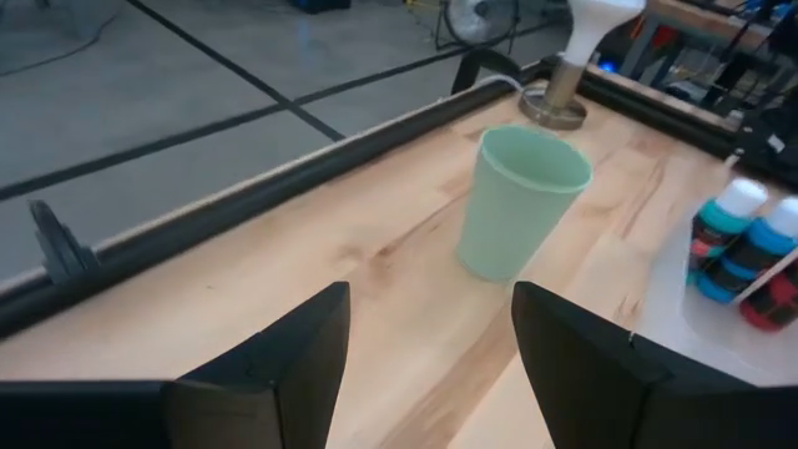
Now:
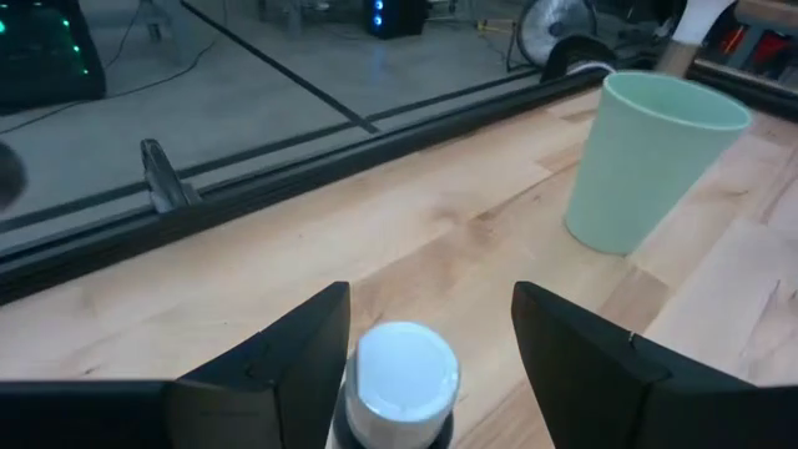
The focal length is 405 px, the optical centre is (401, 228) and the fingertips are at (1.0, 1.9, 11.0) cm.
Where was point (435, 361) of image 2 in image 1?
out of view
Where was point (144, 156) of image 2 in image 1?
[33, 217]
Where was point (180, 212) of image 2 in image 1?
[77, 280]
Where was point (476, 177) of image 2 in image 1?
[381, 209]
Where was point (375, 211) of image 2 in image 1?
[283, 254]
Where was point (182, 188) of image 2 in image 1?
[78, 253]
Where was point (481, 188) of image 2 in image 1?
[385, 221]
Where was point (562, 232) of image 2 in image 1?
[455, 262]
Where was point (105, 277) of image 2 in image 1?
[5, 351]
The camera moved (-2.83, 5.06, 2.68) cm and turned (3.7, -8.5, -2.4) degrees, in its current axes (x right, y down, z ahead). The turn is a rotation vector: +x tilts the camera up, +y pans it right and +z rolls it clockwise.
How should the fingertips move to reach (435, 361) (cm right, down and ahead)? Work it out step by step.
Same point in image 1: out of view, so can't triangulate
Estimated depth ≈ 9.2 cm
Right of the camera = (x - centre x) · depth / focal length = (435 - 401) · 9.2 / 405 = 0.8 cm
Down from the camera = (y - centre y) · depth / focal length = (361 - 228) · 9.2 / 405 = 3.0 cm
From the fingertips = (right, down, depth) - fingertips = (0.8, 3.0, 9.2) - (1.0, 1.9, 11.0) = (-0.2, 1.1, -1.8) cm
Would closing now pinch that exact spot? yes
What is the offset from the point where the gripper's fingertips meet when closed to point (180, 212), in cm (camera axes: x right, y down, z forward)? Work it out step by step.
Same point in image 1: (77, 280)
Lens distortion: small
Without the rotation = (77, 280) rotated by (-3.7, 8.5, 2.4) degrees = (161, 289)
Parallax in y = 289 - 212 = 77 px
Pixels from centre = 289 - 228 = 61 px
Depth = (focal length · move down - pixels from centre · move ahead) / parallax = (405 · 5.06 - 61 · 2.68) / 77 = (2049.3 - 163.48) / 77 = 1885.82 / 77 = 24.5 cm
Right of the camera = (x - centre x) · depth / focal length = (180 - 401) · 24.5 / 405 = -13.4 cm
Down from the camera = (y - centre y) · depth / focal length = (212 - 228) · 24.5 / 405 = -1.0 cm
From the fingertips = (right, down, depth) - fingertips = (-13.4, -1.0, 24.5) - (1.0, 1.9, 11.0) = (-14.4, -2.9, 13.5) cm
Would closing now pinch that exact spot? no
